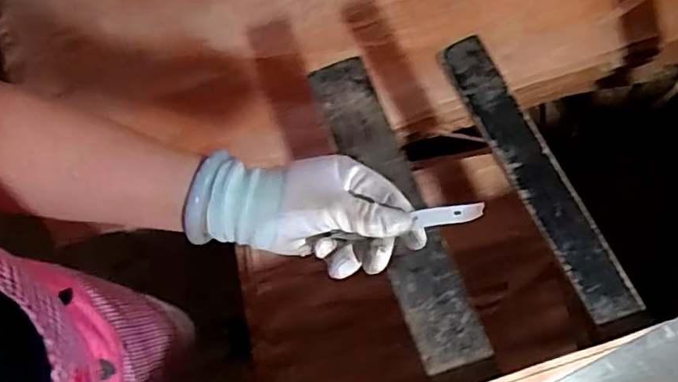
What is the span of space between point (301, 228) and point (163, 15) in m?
0.80

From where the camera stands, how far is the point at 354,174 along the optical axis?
0.44 meters

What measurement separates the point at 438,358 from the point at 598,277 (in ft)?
0.60

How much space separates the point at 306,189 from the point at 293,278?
59.0cm

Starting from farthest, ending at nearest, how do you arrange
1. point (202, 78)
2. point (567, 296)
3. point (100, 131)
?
1. point (202, 78)
2. point (567, 296)
3. point (100, 131)

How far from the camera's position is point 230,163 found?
1.451 feet

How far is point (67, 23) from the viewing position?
3.726ft

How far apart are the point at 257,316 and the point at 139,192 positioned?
607mm

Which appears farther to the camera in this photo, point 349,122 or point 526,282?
point 526,282

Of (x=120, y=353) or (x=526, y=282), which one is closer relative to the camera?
(x=120, y=353)

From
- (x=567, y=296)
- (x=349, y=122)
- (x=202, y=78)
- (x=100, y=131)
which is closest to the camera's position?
(x=100, y=131)

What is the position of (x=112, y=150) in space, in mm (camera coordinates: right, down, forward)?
(-162, -29, 433)

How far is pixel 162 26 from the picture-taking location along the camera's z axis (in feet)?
3.58

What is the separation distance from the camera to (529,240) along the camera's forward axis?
0.99 metres

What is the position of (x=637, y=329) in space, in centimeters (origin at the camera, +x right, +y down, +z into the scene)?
(28.4, 13.2, 53.7)

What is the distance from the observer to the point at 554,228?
0.59m

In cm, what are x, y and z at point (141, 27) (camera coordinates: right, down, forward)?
(-36.4, -30.4, 110.5)

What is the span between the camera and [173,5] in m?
1.08

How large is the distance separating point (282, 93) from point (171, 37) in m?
0.23

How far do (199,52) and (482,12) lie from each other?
0.52 m

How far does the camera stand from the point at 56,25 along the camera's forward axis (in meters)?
1.14

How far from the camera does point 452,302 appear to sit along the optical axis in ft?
1.91
